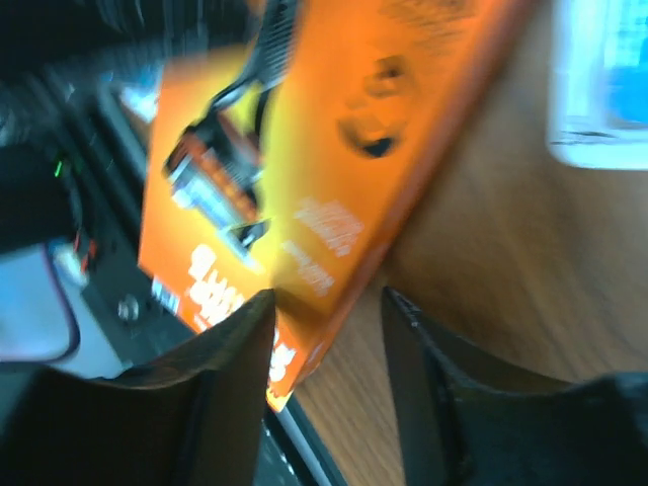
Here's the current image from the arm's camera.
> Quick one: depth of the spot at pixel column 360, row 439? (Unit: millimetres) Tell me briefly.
Approximately 189mm.
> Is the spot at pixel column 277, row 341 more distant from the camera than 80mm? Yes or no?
Yes.
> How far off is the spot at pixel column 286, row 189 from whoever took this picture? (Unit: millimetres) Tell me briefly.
The depth is 128mm.
